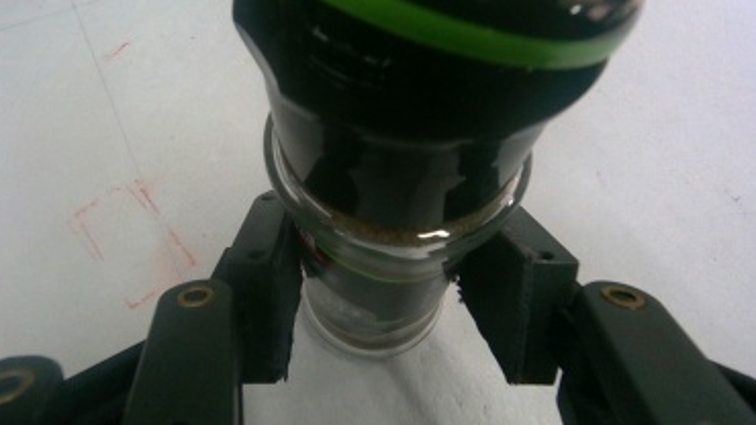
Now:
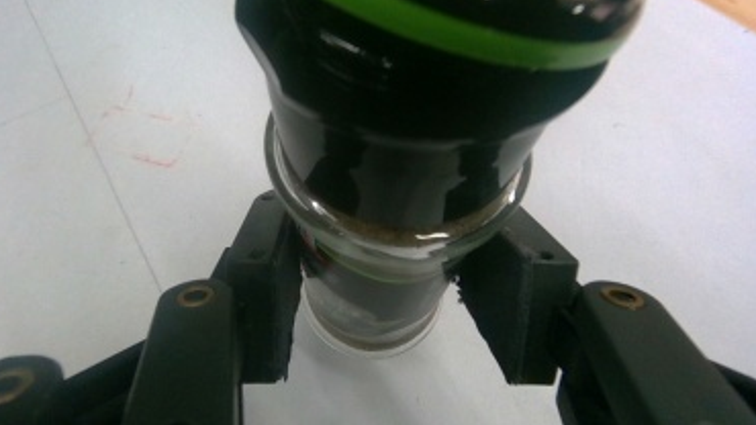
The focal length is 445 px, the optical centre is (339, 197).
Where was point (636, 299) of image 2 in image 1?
on the gripper
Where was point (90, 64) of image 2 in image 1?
out of view
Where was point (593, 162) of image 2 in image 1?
[736, 22]
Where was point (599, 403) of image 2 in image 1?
on the gripper
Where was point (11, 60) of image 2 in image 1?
out of view
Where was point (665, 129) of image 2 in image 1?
out of view
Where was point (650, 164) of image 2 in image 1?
out of view
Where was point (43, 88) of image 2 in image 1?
out of view
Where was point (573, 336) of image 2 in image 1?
on the gripper
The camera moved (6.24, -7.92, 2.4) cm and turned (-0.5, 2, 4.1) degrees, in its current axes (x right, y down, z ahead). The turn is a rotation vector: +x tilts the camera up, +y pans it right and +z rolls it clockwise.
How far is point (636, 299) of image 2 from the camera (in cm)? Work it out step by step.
Same point in image 1: it moves with the camera, so can't triangulate
Depth ≈ 6.8 cm
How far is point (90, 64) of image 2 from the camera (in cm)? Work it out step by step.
Same point in image 1: out of view, so can't triangulate
Depth ≈ 21.2 cm
